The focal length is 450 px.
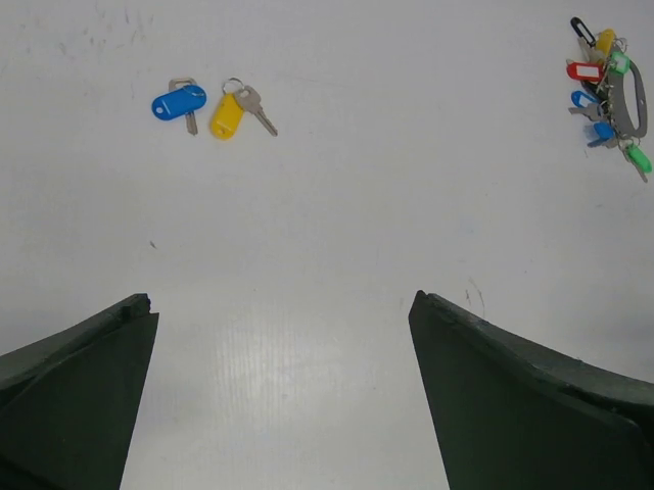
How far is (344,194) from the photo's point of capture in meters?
0.423

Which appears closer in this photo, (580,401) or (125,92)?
(580,401)

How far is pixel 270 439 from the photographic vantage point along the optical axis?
34.4cm

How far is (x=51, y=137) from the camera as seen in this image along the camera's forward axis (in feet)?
1.095

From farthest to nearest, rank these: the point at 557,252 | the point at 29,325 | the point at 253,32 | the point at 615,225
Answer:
the point at 615,225, the point at 557,252, the point at 253,32, the point at 29,325

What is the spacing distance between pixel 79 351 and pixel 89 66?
0.353 meters

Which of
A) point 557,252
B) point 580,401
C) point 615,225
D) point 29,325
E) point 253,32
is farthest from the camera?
point 615,225

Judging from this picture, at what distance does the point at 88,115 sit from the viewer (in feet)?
1.143

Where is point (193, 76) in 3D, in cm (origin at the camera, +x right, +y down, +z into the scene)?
(-12.1, -15.3, 39.2)

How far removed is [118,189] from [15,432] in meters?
0.310

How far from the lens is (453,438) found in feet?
0.373

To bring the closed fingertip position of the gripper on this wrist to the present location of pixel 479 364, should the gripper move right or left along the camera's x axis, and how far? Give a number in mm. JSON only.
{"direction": "right", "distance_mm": 47}

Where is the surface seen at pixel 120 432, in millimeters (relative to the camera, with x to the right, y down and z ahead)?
(-54, 49, 111)

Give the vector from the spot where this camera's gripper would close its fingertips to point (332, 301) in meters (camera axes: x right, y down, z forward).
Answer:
(0.018, 0.030, 0.243)

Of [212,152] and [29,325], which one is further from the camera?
[212,152]

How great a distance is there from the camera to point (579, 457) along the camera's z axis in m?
0.067

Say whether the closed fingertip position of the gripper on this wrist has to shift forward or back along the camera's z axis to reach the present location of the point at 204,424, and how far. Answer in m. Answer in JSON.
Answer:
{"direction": "forward", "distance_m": 0.180}

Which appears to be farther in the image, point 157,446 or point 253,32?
point 253,32

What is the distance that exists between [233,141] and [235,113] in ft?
0.085

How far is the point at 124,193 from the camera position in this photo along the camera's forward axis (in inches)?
13.60

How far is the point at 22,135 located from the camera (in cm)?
32.6

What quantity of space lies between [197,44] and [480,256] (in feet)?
1.135

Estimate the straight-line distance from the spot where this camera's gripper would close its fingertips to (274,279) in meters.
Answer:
0.230

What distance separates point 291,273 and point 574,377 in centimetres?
31.2

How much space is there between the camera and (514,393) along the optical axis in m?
0.084

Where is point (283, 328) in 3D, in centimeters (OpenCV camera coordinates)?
(-3.7, 7.0, 36.9)

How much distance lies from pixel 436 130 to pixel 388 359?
249 mm
